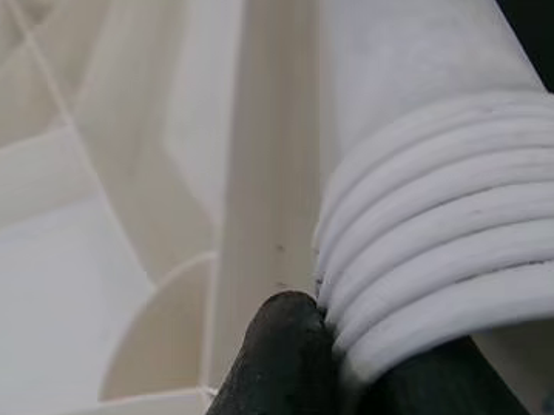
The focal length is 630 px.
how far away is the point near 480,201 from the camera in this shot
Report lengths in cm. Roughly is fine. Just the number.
7
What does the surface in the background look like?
beige and white patterned surface
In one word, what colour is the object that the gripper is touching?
white
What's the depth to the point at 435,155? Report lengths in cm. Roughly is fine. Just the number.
8
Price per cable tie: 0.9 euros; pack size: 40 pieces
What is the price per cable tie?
0.9 euros
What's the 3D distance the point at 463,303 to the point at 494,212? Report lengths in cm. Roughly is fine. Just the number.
1
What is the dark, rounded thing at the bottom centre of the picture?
a gripper finger
